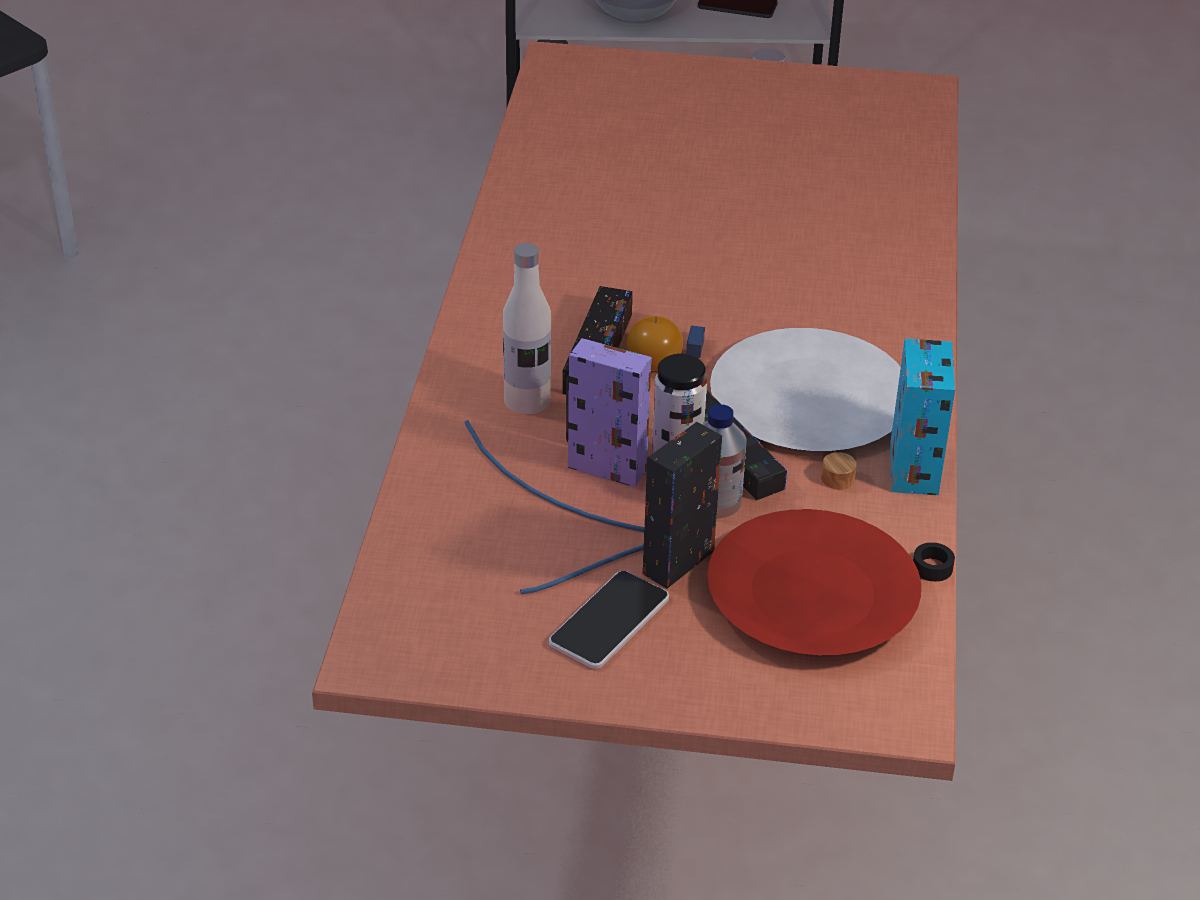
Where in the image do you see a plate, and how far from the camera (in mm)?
(809, 388), 2706 mm

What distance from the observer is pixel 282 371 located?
12.533 feet

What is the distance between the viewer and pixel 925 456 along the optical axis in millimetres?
2515

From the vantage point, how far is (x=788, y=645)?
2321mm

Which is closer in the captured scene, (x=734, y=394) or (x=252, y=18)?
(x=734, y=394)

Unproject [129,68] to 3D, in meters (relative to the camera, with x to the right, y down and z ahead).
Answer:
(-1.051, -0.852, 4.667)

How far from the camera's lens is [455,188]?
14.134ft

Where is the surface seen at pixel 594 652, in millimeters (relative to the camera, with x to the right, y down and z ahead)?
(-6, 225, 2322)

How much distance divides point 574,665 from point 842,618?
1.028ft

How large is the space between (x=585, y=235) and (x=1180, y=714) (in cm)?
117.3

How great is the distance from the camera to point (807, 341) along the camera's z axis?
2773mm

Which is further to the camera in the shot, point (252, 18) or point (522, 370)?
point (252, 18)

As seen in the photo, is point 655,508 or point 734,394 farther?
point 734,394

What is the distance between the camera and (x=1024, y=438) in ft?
12.163

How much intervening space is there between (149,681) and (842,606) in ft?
4.203

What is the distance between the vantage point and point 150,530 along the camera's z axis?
347.9 centimetres

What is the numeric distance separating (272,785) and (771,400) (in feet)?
3.164

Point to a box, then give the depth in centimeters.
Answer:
(922, 416), 247.7 centimeters

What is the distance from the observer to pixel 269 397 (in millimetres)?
3760
